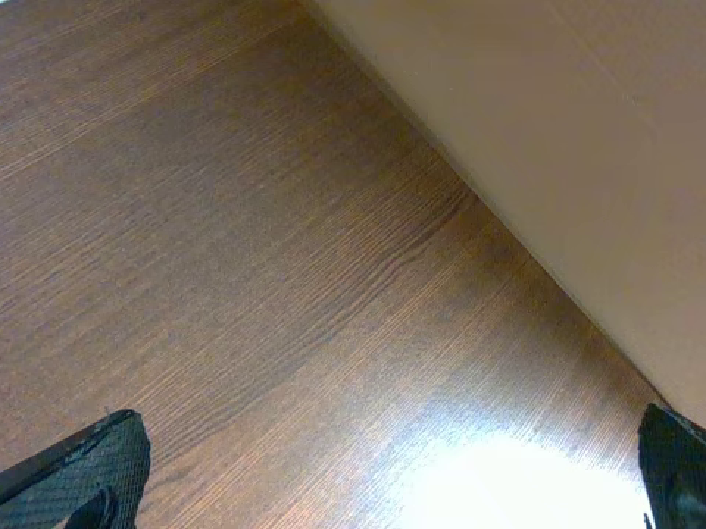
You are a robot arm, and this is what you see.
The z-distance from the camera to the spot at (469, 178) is 0.522 m.
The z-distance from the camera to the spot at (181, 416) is 0.384 m.
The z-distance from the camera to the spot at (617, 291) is 0.465 m.
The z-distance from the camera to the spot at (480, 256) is 0.498 m.
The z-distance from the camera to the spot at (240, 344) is 0.411 m.
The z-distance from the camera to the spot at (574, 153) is 0.415 m.
